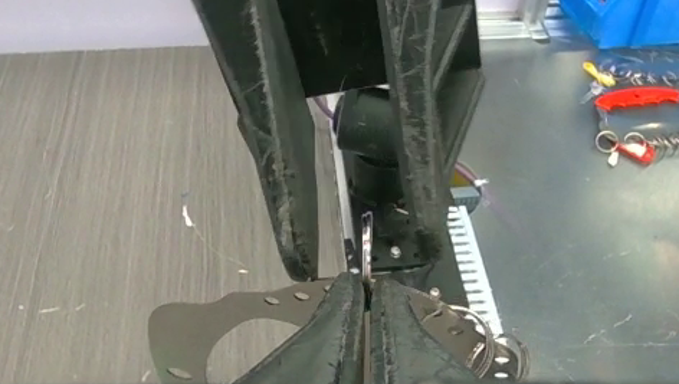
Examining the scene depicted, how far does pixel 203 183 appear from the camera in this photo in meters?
0.656

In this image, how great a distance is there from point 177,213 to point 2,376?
0.677ft

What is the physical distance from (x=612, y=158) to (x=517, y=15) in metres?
0.285

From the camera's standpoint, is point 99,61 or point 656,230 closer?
point 656,230

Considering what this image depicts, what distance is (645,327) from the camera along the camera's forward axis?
538 millimetres

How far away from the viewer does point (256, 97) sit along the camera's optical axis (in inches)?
5.62

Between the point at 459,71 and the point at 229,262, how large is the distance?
0.440m

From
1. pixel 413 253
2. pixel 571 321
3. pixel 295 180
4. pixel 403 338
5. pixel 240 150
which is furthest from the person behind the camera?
pixel 240 150

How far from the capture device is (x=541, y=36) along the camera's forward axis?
2.734ft

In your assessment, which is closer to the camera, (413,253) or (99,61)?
(413,253)

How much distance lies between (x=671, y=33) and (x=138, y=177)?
0.691 m

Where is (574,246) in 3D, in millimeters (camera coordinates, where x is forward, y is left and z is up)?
(598, -232, -54)

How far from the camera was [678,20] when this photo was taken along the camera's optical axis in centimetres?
78.7

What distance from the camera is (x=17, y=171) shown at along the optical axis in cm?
66.7

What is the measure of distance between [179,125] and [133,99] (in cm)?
7.5

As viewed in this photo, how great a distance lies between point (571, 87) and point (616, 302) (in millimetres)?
313

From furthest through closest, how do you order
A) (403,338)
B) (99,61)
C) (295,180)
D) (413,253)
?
(99,61)
(413,253)
(295,180)
(403,338)

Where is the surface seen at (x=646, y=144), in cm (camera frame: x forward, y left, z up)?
(68.6, -34.9, 5.4)

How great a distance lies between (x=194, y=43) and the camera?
2.697 feet

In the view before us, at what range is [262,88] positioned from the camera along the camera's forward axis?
0.468ft

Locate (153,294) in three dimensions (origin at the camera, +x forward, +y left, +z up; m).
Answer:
(0.567, 0.167, -0.093)

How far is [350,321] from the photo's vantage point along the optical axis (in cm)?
11.0

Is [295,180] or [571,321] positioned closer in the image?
[295,180]
